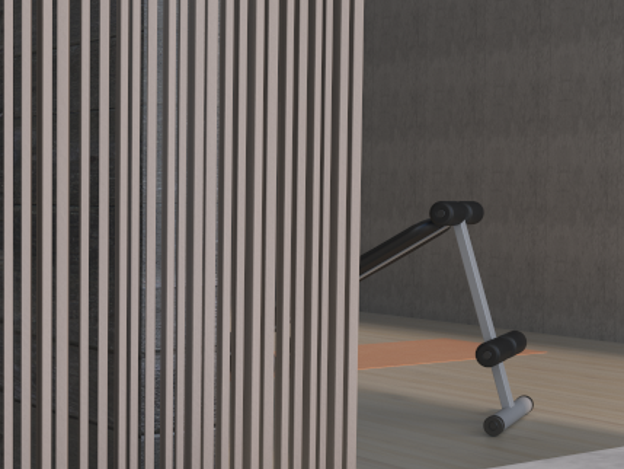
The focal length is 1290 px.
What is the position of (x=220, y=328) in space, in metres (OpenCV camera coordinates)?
(-0.15, 0.15, 2.05)

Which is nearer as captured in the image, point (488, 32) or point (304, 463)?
point (304, 463)

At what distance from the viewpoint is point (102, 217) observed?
189 centimetres

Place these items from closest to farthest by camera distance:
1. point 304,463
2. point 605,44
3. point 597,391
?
point 304,463, point 597,391, point 605,44

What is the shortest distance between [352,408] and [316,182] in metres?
0.39

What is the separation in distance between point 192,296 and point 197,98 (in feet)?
1.00

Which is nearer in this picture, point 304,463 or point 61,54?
point 61,54

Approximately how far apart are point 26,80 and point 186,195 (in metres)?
0.35

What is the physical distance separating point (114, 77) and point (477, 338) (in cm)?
470

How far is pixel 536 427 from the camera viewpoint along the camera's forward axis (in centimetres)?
431

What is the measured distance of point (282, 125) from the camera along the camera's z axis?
211 cm

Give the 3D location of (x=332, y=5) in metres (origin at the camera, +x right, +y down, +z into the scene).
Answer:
(0.03, -0.38, 2.14)

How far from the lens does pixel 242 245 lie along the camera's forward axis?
6.70 feet

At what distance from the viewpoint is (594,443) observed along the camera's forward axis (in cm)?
404

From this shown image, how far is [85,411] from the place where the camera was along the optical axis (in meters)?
1.88

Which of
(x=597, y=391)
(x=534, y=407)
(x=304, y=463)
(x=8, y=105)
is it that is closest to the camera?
(x=8, y=105)

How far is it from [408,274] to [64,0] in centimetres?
649

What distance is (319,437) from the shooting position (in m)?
2.16

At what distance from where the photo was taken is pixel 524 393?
5051 millimetres

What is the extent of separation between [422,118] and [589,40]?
4.44 feet

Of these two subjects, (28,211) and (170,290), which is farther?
(170,290)

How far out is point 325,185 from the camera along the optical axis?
2.15m

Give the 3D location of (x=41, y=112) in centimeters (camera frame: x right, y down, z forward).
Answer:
(-39, -17, 183)
